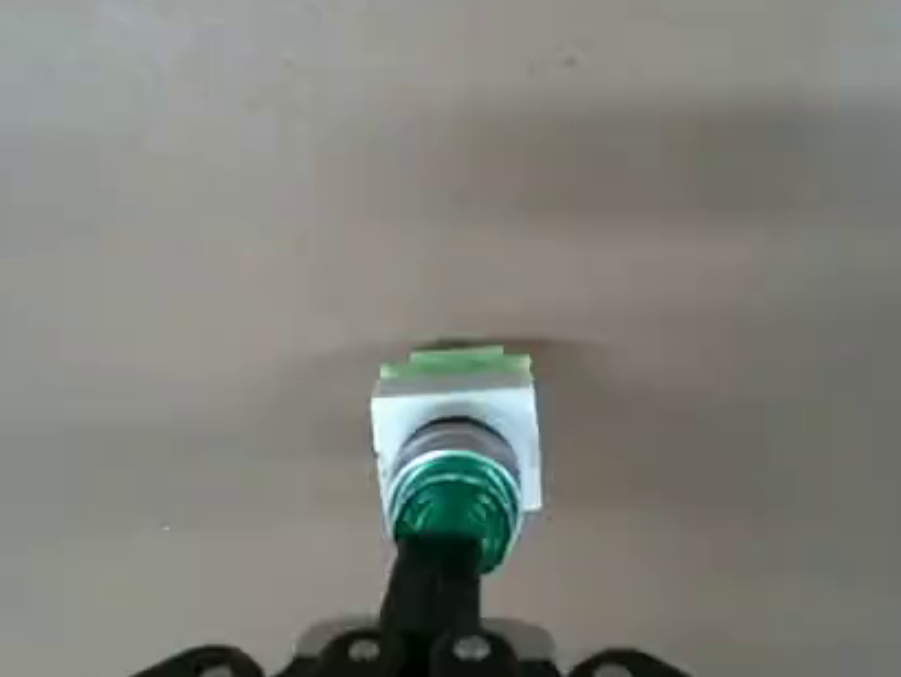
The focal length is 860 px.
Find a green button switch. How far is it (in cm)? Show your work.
Location: (458, 469)
Opposite edges: (394, 479), (519, 528)
Size in pixels = √((519 - 394)² + (528 - 479)²) = 134 px
Actual size ≈ 2.7 cm
Depth = focal length · actual size / size in pixels = 860 · 2.7 / 134 = 17.3 cm
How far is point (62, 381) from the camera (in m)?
0.23
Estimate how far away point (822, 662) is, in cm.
25.5
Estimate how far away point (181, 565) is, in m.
0.24
